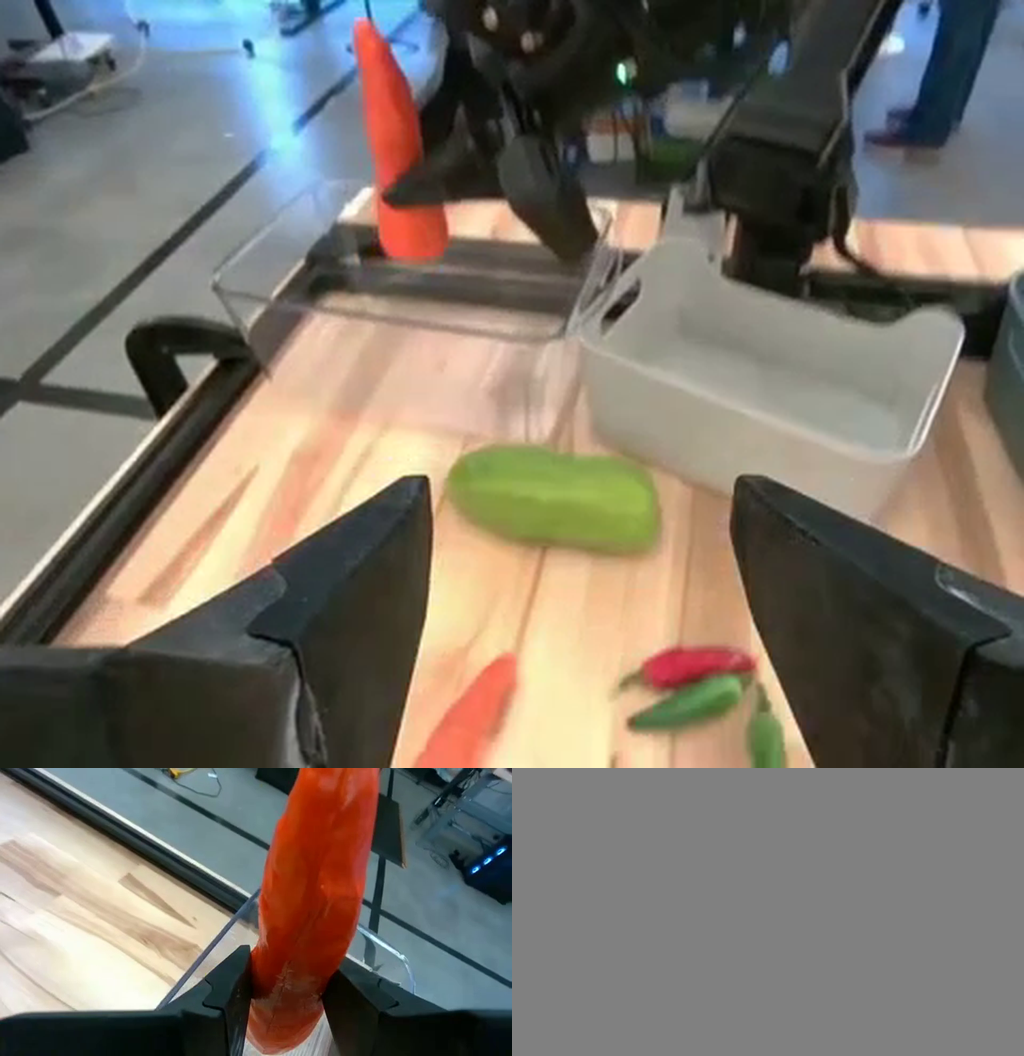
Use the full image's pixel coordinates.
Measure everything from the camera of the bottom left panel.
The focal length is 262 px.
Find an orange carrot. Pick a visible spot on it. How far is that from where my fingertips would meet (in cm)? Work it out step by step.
Where the fingertips would meet: at (284, 958), depth: about 10.9 cm
Orange carrot: at (315, 895), depth: about 6.8 cm
Forward = object depth - fingertip depth = 6.8 - 10.9 = -4.1 cm
Right of the fingertips: about 0.4 cm
Down from the fingertips: about -2.3 cm
Total distance = sqrt(forward^2 + right^2 + down^2) = sqrt((-4.1)^2 + 0.4^2 + (-2.3)^2) = 4.7 cm
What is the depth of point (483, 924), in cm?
218.5
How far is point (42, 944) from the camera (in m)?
0.234
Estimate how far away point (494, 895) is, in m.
2.510
